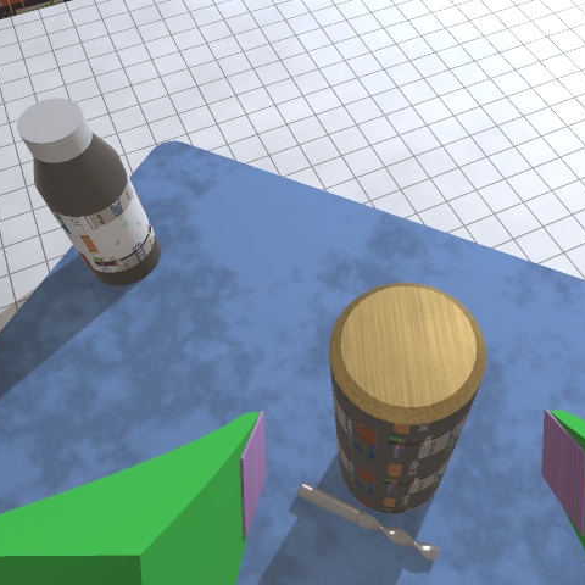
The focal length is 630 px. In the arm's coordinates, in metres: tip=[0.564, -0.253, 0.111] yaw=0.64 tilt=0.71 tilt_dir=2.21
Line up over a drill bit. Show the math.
Drill bit: pixel (365, 519)
Where the gripper would land if lowered straight down: (380, 569)
Error right in the picture: about -0.007 m
Error up in the picture: about 0.021 m
Picture right, in the arm's axes = (cos(yaw), sin(yaw)) = (cos(0.64), sin(0.64)) = (0.802, 0.597)
Picture up, in the arm's axes = (-sin(yaw), cos(yaw)) = (-0.597, 0.802)
Move = error right * picture right + error up * picture up = -0.007 * (0.802, 0.597) + 0.021 * (-0.597, 0.802) = (-0.018, 0.013) m
Target = tip + move = (0.564, -0.253) + (-0.018, 0.013) = (0.546, -0.240) m
Distance to move = sqrt((-0.018)^2 + 0.013^2) = 0.022 m
Lined up already (within 0.02 m)? 0.022 >= 0.02, so no
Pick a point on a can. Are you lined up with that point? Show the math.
Can: pixel (402, 390)
Where the gripper would land if lowered straight down: (380, 569)
Error right in the picture: about 0.004 m
Error up in the picture: about 0.033 m
Picture right, in the arm's axes = (cos(yaw), sin(yaw)) = (cos(0.64), sin(0.64)) = (0.802, 0.597)
Picture up, in the arm's axes = (-sin(yaw), cos(yaw)) = (-0.597, 0.802)
Move = error right * picture right + error up * picture up = 0.004 * (0.802, 0.597) + 0.033 * (-0.597, 0.802) = (-0.016, 0.029) m
Target = tip + move = (0.564, -0.253) + (-0.016, 0.029) = (0.548, -0.224) m
Distance to move = sqrt((-0.016)^2 + 0.029^2) = 0.033 m
Lined up (within 0.02 m)? 0.033 >= 0.02, so no
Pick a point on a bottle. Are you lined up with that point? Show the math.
Bottle: pixel (89, 193)
Where the gripper would land if lowered straight down: (380, 569)
Error right in the picture: about -0.143 m
Error up in the picture: about 0.163 m
Picture right, in the arm's axes = (cos(yaw), sin(yaw)) = (cos(0.64), sin(0.64)) = (0.802, 0.597)
Picture up, in the arm's axes = (-sin(yaw), cos(yaw)) = (-0.597, 0.802)
Move = error right * picture right + error up * picture up = -0.143 * (0.802, 0.597) + 0.163 * (-0.597, 0.802) = (-0.212, 0.045) m
Target = tip + move = (0.564, -0.253) + (-0.212, 0.045) = (0.352, -0.208) m
Distance to move = sqrt((-0.212)^2 + 0.045^2) = 0.217 m
Lined up (within 0.02 m)? 0.217 >= 0.02, so no
